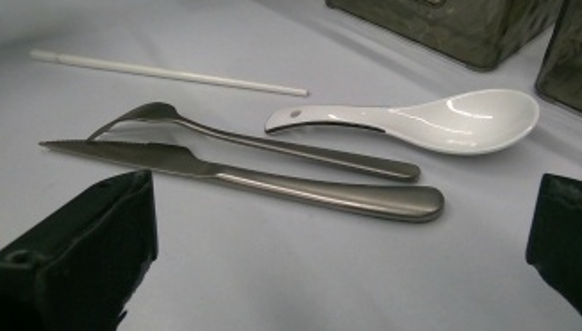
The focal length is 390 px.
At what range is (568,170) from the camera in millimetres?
170

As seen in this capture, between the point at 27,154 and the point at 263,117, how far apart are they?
149mm

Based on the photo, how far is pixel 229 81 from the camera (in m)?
0.258

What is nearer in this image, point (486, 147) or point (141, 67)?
point (486, 147)

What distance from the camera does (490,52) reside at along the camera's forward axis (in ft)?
0.701

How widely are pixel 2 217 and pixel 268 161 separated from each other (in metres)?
0.144

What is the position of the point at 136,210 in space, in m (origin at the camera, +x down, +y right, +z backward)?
(0.008, -0.029, -0.074)

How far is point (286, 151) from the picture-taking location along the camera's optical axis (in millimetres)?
200

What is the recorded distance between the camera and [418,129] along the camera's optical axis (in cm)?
18.9

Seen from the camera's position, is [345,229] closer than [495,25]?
Yes

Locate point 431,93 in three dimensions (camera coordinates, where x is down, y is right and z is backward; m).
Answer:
(-0.041, 0.080, -0.218)

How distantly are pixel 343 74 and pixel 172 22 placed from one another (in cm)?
17.4

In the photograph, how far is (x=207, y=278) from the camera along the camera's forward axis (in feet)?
0.544

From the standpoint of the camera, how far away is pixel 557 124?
18.8cm

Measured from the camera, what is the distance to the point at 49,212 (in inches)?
8.07

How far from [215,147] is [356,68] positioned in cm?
10.2

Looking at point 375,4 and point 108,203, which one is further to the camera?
point 375,4

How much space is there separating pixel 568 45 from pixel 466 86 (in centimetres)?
5.2

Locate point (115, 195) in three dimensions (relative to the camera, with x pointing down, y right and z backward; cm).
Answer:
(0.5, -3.1, -7.0)

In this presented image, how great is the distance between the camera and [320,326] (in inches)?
5.70

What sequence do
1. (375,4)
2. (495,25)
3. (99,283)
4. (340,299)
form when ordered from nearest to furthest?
(99,283) → (340,299) → (495,25) → (375,4)

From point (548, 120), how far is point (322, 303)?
0.146 m

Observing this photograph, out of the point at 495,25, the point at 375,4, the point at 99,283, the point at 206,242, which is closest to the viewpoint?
the point at 99,283
